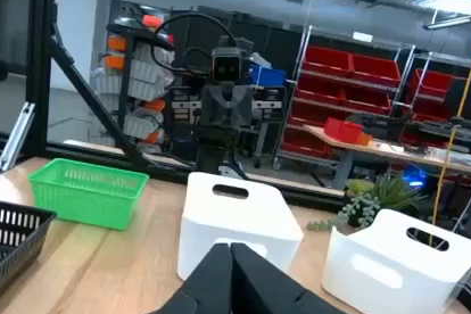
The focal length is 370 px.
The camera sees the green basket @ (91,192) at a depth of 48.1 centimetres.
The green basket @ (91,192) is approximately 14.1 centimetres in width.
